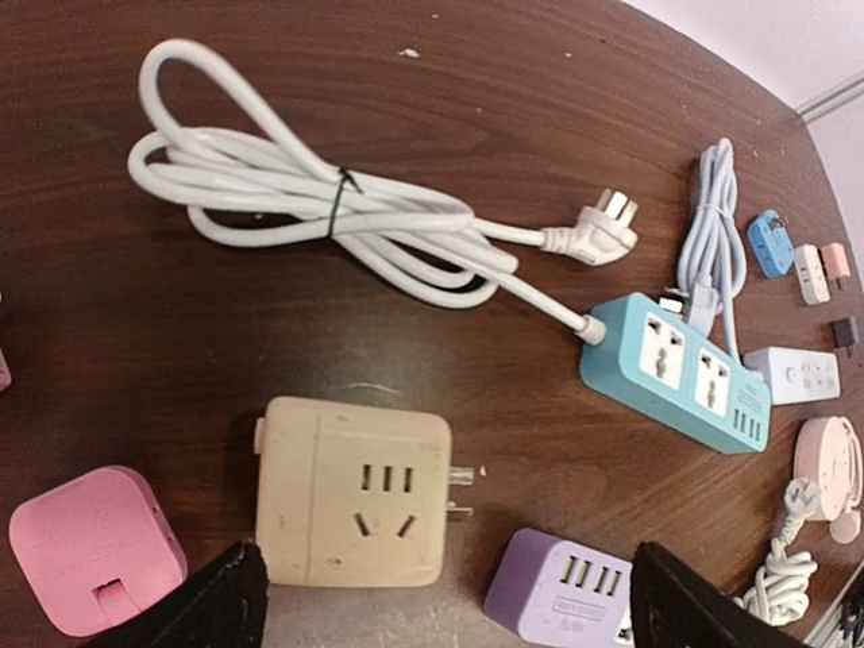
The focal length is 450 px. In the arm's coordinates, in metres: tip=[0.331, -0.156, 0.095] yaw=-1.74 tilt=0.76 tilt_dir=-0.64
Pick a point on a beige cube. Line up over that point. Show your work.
Beige cube: pixel (354, 493)
Where the gripper would land: (399, 541)
Error right in the picture ≈ -0.014 m
Error up in the picture ≈ 0.015 m
Picture right, in the arm's axes = (cos(yaw), sin(yaw)) = (cos(-1.74), sin(-1.74)) = (-0.168, -0.986)
Picture up, in the arm's axes = (-sin(yaw), cos(yaw)) = (0.986, -0.168)
Move = error right × picture right + error up × picture up = -0.014 × (-0.168, -0.986) + 0.015 × (0.986, -0.168) = (0.017, 0.011) m
New position = tip + move = (0.331, -0.156) + (0.017, 0.011) = (0.348, -0.145) m
Length of the move = √(0.017² + 0.011²) = 0.02025 m
Lined up before moving (within 0.02 m)? 0.02025 ≥ 0.02, so no
